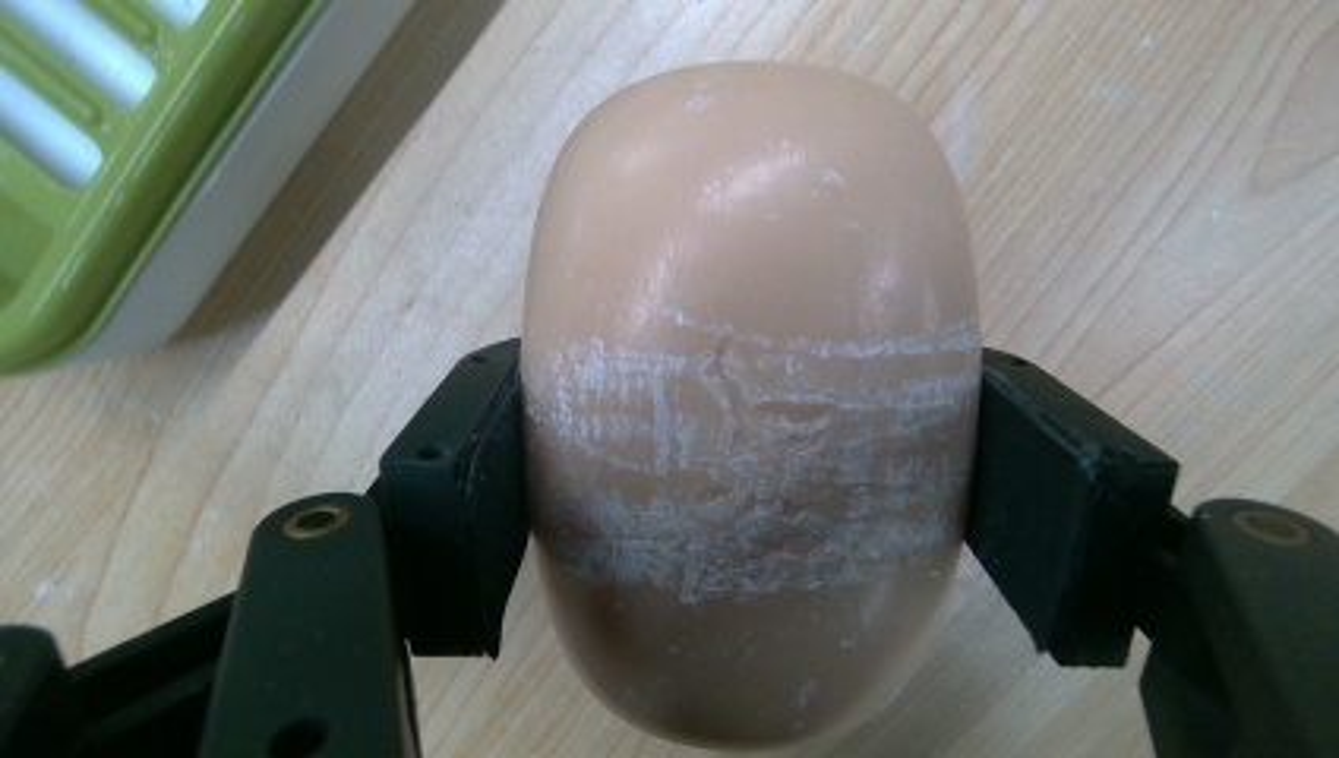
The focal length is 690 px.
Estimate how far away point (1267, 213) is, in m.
0.12
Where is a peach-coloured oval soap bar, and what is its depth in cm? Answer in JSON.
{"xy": [750, 342], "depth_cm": 6.3}
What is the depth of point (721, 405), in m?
0.07
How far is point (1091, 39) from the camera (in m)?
0.12
